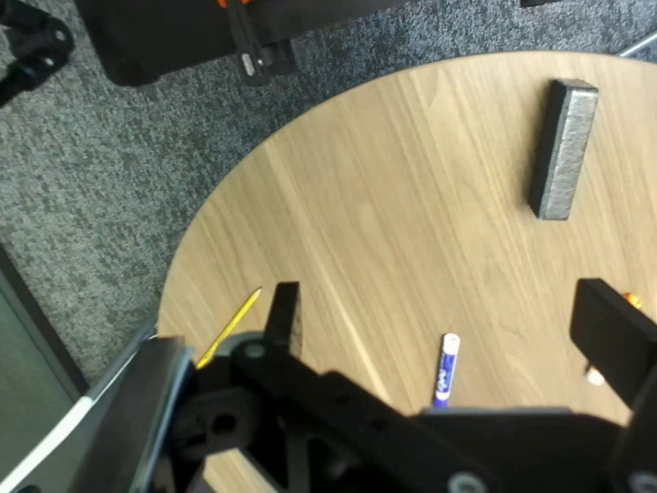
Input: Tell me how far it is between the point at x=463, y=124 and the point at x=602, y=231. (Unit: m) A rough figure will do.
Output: Estimated: 0.2 m.
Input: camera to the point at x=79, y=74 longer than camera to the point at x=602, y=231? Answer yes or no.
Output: Yes.
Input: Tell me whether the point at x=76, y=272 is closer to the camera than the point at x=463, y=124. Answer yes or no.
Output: No.
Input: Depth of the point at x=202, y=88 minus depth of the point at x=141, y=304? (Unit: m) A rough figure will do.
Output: Depth difference is -0.4 m.
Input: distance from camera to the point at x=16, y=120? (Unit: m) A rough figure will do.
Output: Approximately 1.5 m.
